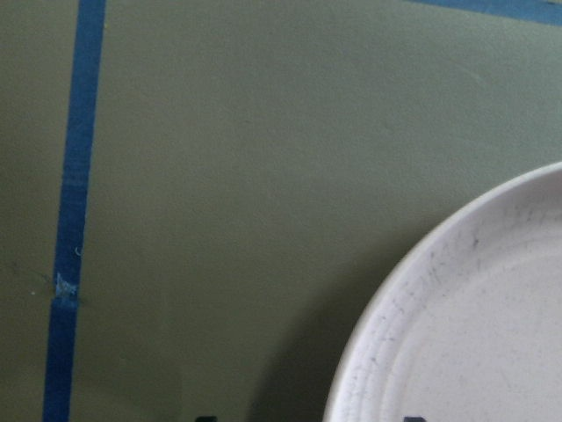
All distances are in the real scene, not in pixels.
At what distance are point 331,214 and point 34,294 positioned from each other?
0.392ft

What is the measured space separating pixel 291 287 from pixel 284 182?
0.043 meters

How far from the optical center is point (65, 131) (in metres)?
0.156

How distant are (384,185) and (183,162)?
0.082 metres

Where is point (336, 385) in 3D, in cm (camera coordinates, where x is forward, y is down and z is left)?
(14.2, 6.0, -1.9)

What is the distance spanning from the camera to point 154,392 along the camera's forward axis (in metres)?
0.162

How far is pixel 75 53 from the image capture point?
156mm

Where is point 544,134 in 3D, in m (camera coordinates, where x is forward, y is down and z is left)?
(0.177, -0.035, -0.115)

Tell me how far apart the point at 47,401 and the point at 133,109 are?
11.8cm

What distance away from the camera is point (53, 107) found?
0.510 ft

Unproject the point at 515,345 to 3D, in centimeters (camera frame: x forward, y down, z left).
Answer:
(17.2, 5.5, -9.8)

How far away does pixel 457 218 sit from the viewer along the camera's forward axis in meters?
0.146

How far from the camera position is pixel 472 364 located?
170 millimetres

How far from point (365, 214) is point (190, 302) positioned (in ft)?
0.261

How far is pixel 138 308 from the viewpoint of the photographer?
0.160 m

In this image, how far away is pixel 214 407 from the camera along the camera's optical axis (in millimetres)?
164

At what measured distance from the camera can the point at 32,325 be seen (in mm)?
156

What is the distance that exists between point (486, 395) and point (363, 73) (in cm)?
14.4
